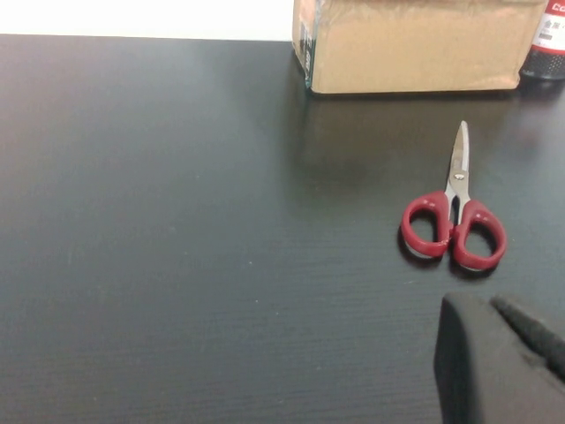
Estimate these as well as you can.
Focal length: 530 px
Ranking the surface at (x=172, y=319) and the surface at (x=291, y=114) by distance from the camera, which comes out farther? The surface at (x=291, y=114)
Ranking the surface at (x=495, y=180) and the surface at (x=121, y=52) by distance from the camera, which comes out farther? The surface at (x=121, y=52)
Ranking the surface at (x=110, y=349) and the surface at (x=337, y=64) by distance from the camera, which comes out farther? The surface at (x=337, y=64)
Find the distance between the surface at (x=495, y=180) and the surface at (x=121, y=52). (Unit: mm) 349 mm
